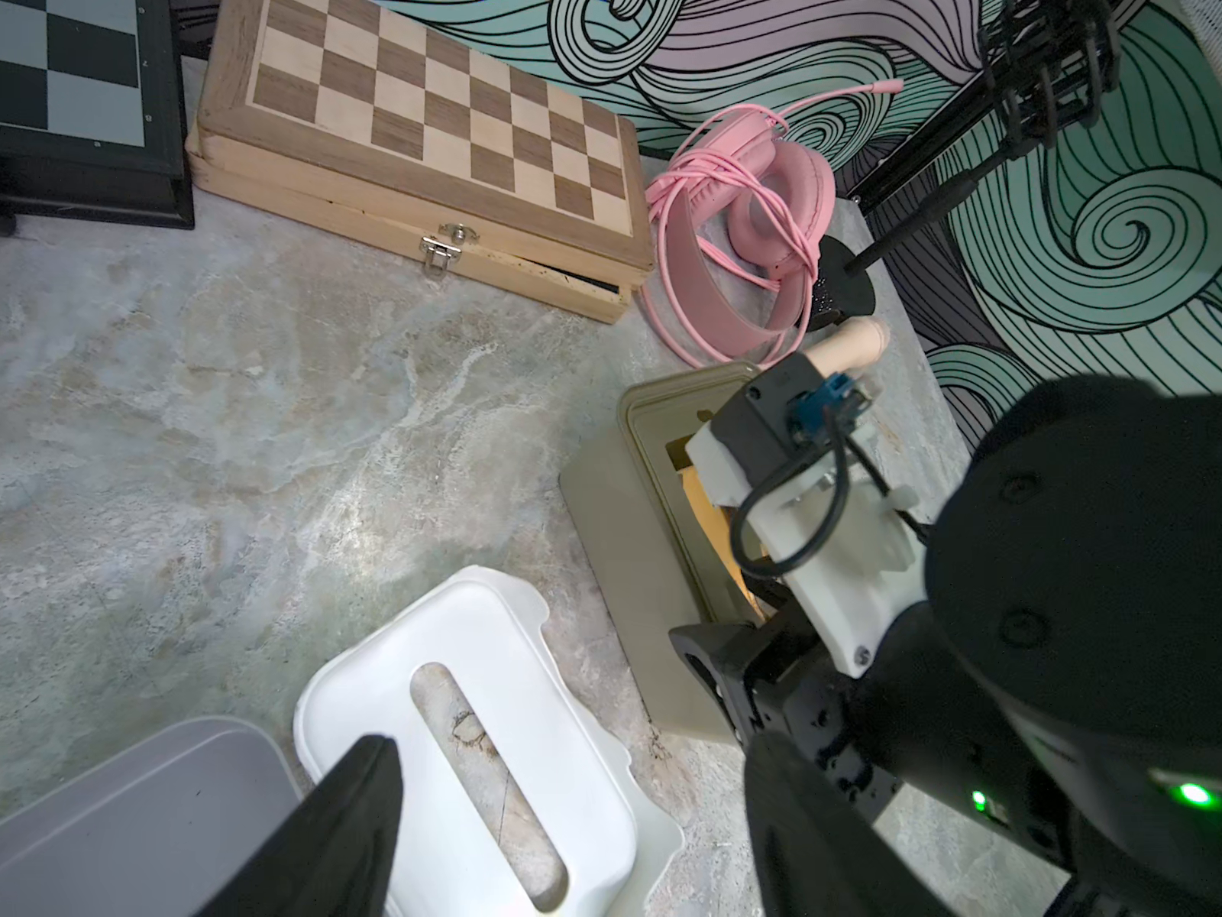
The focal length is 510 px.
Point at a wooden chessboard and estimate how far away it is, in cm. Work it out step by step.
Position in the image: (436, 119)
Endpoints: (397, 253), (466, 47)
Size in pixels = √((466 − 397)² + (253 − 47)²) = 217 px
True size ≈ 15.5 cm
Depth = focal length × true size / size in pixels = 510 × 15.5 / 217 = 36.4 cm
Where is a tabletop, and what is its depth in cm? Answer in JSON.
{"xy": [357, 548], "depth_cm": 27.9}
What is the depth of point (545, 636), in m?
0.310
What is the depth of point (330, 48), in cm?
31.4
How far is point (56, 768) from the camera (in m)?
0.204
